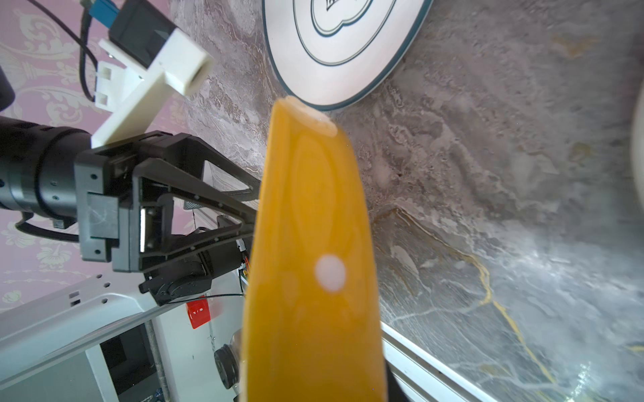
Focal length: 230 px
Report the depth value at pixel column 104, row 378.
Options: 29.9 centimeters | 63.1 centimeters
63.1 centimeters
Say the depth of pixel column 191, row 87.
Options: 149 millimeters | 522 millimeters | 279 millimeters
149 millimeters
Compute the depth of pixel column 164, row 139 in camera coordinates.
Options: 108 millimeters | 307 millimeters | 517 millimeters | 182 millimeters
182 millimeters
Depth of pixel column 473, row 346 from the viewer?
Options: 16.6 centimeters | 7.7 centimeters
16.6 centimeters
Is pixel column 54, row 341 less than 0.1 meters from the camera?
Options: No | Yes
No
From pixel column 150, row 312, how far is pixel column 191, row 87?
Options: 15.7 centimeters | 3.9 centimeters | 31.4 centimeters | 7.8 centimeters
31.4 centimeters
